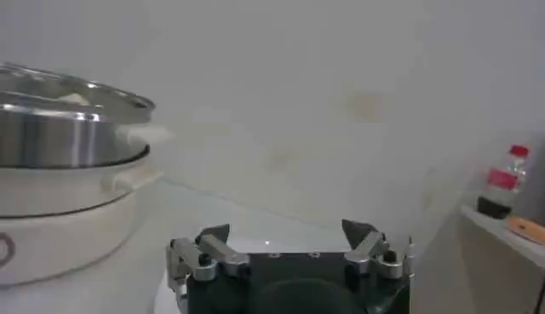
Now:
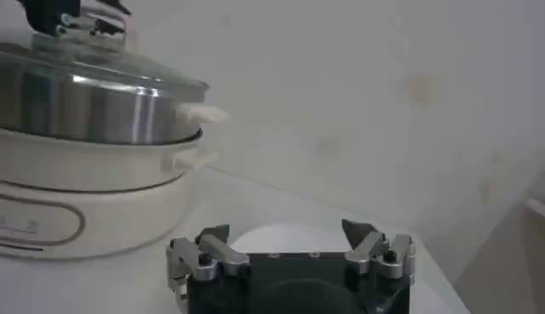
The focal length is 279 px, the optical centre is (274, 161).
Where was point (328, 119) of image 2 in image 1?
[281, 137]
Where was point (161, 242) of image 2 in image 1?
[103, 262]
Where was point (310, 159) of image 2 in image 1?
[264, 176]
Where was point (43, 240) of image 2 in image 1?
out of view
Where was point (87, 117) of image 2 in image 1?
[18, 143]
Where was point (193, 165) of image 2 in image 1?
[133, 186]
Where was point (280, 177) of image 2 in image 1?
[236, 192]
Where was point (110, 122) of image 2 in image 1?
[45, 147]
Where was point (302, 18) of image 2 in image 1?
[256, 41]
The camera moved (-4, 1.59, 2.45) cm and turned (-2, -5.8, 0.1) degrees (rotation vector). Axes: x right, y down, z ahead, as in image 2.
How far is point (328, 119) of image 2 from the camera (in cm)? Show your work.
In image 1: (281, 137)
Lens distortion: small
Without the rotation = (281, 137) rotated by (2, 5.8, -0.1) degrees = (309, 127)
Disparity in x = 309 - 328 = -19 px
Pixels from centre = 309 - 274 = 35 px
Depth = (focal length × move right - pixels from centre × move ahead) / disparity = (279 × (-4) - 35 × 2.45) / (-19) = (-1116 - 85.75) / (-19) = -1201.75 / (-19) = 63.2 cm
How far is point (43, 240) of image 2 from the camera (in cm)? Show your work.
In image 1: out of view, so can't triangulate
Depth ≈ 29.1 cm
